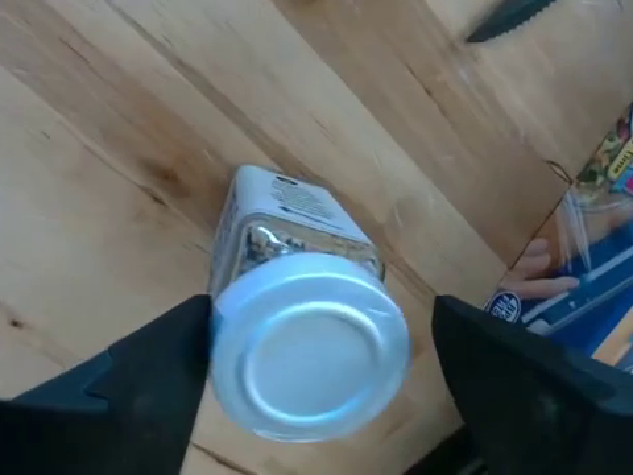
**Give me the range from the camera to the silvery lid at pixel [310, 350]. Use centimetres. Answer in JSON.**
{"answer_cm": 9.2}

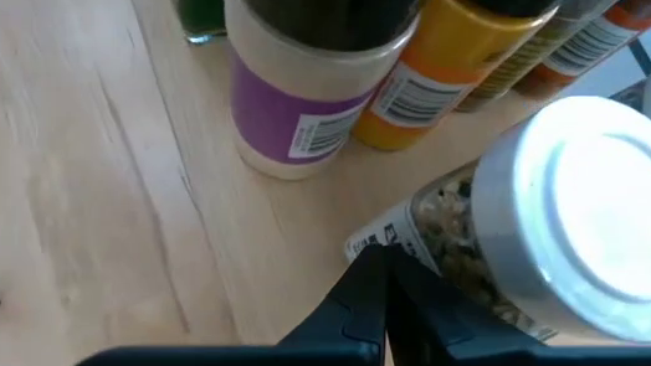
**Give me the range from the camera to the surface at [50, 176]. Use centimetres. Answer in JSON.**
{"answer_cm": 19.3}

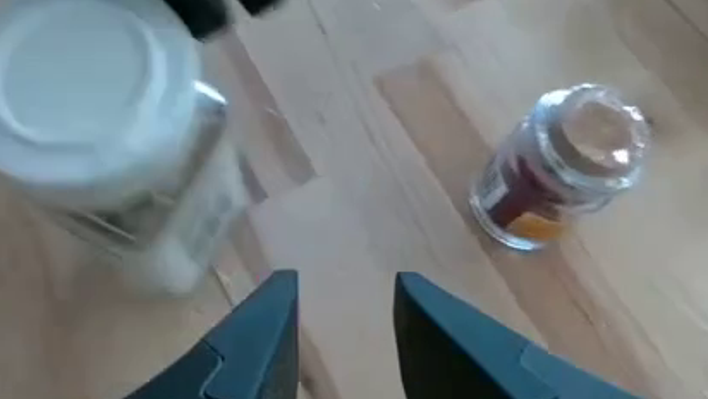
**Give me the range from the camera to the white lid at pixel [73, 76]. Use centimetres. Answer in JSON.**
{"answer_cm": 9.4}

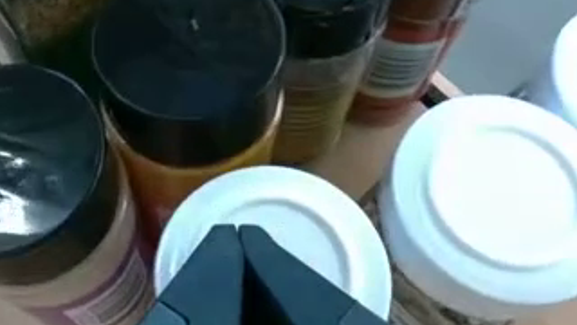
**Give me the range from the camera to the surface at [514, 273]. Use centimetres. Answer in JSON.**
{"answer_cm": 11.9}

